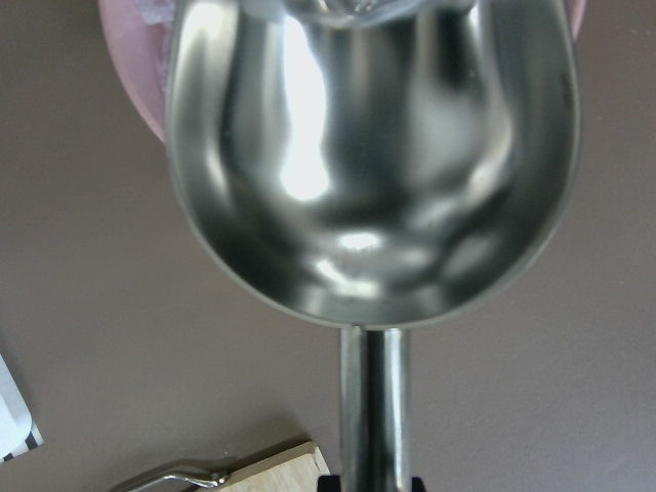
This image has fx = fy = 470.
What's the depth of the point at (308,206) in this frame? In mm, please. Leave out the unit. 130
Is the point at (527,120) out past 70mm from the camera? Yes.
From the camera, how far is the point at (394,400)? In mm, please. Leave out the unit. 106
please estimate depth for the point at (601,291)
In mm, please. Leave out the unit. 292
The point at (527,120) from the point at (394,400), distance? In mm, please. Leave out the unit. 84
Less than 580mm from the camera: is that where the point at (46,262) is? Yes.
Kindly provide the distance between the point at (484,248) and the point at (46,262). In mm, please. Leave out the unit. 286
